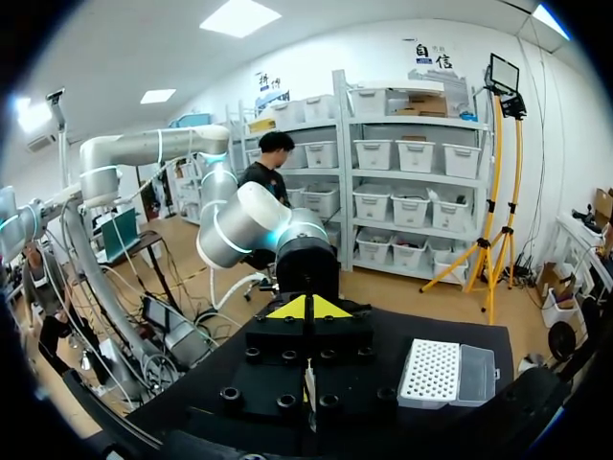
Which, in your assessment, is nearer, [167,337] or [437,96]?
[167,337]

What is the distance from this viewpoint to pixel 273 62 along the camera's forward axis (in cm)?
199.5

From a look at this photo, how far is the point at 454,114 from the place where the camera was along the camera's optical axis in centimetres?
129.0

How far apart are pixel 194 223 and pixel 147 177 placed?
2.354 meters

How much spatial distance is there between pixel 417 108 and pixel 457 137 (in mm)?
475

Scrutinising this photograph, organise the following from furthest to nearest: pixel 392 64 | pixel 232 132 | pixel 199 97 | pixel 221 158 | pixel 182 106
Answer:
1. pixel 182 106
2. pixel 199 97
3. pixel 232 132
4. pixel 392 64
5. pixel 221 158

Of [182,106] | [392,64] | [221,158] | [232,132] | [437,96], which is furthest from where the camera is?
[182,106]

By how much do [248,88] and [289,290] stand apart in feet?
9.995

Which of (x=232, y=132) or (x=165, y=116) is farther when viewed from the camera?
(x=165, y=116)

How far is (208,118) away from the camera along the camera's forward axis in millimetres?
2841

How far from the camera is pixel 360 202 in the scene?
1594 mm

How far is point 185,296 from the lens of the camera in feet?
5.340

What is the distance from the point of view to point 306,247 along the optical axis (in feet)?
0.664

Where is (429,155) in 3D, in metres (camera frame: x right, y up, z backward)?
(0.839, 0.480, -1.189)

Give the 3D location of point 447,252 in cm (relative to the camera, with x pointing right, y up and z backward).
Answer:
(117.3, -24.4, -142.7)

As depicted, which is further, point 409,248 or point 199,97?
point 199,97

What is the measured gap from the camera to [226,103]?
8.618ft

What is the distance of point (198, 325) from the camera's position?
1.300 m

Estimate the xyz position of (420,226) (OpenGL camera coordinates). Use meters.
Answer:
(0.836, -0.021, -1.384)

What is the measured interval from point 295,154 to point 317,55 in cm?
130.8

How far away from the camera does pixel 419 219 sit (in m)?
1.359

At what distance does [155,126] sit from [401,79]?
5.560 metres

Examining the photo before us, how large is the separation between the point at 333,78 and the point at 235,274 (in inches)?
81.31
